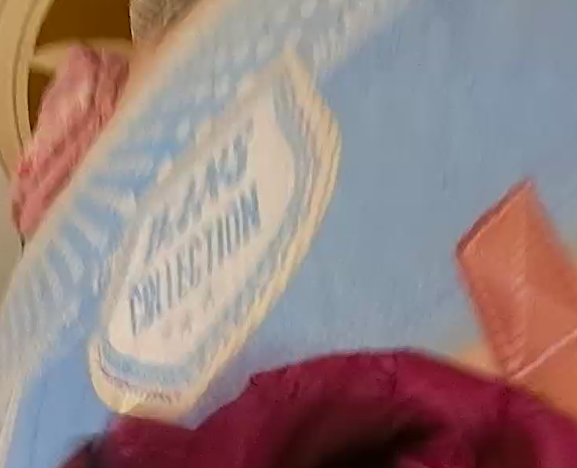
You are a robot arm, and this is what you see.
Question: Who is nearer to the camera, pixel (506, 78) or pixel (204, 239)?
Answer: It looks like pixel (506, 78) is nearer.

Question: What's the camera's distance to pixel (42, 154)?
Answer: Roughly 1.34 m from the viewpoint.

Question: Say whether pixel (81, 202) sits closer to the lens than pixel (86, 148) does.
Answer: Yes

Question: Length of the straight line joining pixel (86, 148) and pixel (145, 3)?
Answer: They're about 0.46 m apart.

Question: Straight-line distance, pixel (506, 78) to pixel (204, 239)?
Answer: It comes to 0.28 m.

